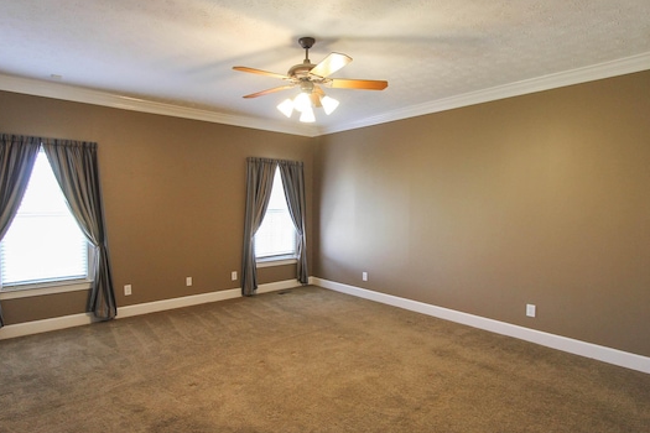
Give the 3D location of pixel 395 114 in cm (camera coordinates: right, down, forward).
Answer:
(94, -138, 535)

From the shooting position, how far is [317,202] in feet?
21.8

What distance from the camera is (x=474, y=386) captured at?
315 centimetres

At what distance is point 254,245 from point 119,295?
1982mm

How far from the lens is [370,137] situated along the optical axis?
18.9 ft

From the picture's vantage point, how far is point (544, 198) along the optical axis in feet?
13.5

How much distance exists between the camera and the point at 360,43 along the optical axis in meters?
3.07

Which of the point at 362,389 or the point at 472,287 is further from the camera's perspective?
the point at 472,287

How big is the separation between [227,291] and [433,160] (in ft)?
11.2

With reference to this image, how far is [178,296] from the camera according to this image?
5.14m

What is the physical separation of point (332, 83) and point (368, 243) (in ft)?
10.4

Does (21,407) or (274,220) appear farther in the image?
(274,220)

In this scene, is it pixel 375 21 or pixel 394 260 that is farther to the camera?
pixel 394 260

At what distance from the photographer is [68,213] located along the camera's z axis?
427 cm

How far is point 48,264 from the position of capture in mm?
4182

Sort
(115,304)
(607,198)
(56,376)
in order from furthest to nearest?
(115,304)
(607,198)
(56,376)

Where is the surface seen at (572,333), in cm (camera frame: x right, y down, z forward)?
(242, 115, 393)

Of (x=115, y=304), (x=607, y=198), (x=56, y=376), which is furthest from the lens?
(x=115, y=304)

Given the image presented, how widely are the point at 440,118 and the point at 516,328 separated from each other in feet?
8.53

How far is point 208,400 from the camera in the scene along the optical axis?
9.20 feet

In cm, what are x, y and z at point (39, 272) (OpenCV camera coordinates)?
(-317, 62, 412)

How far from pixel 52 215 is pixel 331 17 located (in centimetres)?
369

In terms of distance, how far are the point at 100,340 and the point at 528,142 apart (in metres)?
4.92
